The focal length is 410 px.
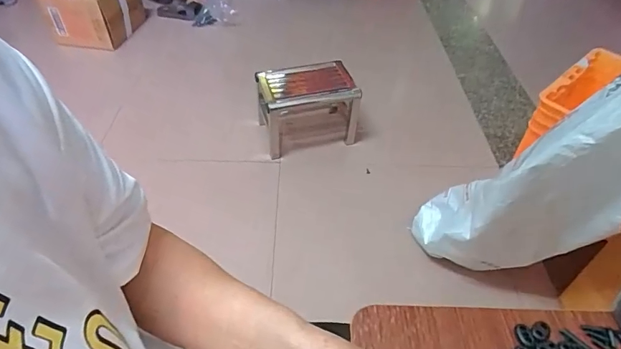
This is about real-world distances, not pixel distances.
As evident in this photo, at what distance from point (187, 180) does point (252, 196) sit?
242mm

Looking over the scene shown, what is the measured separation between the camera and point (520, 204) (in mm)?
746

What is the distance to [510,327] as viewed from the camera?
0.411 m

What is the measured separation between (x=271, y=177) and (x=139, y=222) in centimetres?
96.0

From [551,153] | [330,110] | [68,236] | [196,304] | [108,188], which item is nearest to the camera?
[68,236]

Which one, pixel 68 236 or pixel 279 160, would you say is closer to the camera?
pixel 68 236

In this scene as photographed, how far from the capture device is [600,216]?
70.5 cm

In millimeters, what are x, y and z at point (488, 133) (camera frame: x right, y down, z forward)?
(628, -147, 1454)

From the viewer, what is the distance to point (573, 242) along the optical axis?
786 millimetres

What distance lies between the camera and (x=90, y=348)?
0.779ft

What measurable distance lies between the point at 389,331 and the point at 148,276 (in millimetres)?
232

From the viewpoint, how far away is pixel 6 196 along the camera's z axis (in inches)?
7.88

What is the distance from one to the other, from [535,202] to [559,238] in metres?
0.121

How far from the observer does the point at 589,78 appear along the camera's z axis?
1200 mm

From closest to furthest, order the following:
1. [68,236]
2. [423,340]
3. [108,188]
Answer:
[68,236], [108,188], [423,340]

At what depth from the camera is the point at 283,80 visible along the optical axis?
1.290m

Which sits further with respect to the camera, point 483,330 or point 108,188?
point 483,330

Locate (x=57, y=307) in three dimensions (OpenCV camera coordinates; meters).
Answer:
(-0.140, 0.073, 0.224)

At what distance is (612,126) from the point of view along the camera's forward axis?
562 millimetres

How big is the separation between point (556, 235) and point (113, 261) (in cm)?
77.7

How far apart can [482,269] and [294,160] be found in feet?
2.029

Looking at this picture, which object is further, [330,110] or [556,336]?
[330,110]

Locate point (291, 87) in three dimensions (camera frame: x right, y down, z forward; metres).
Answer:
(-0.063, -0.282, 1.296)
